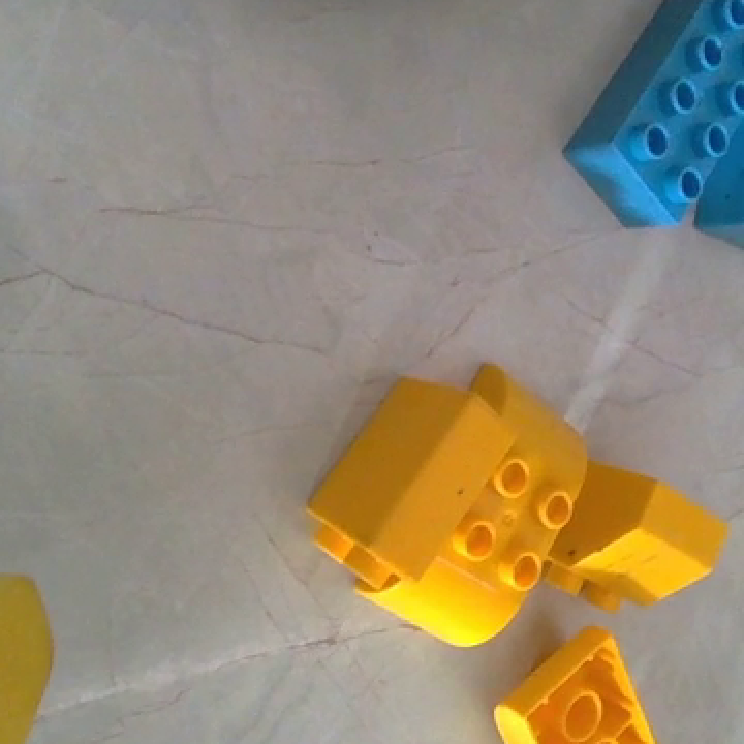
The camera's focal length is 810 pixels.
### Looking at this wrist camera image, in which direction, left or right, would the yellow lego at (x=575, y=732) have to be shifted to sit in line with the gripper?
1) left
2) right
1)

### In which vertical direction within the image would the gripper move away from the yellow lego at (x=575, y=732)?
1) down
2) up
2)

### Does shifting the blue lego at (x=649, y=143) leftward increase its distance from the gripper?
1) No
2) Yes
1)

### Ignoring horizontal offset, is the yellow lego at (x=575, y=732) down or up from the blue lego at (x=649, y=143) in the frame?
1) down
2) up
1)

